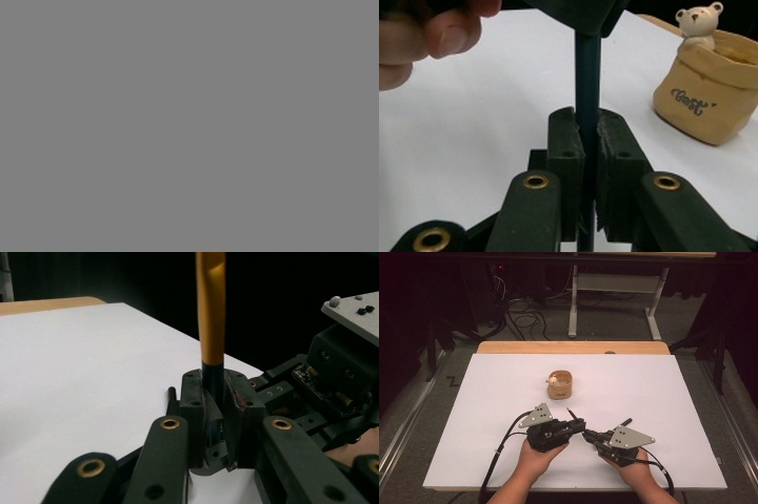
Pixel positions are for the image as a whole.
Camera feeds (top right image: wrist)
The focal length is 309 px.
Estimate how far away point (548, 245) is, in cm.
5.3
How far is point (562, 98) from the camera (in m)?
0.301
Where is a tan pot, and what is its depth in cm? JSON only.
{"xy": [717, 87], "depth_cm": 23.7}
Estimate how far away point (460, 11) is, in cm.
12.8
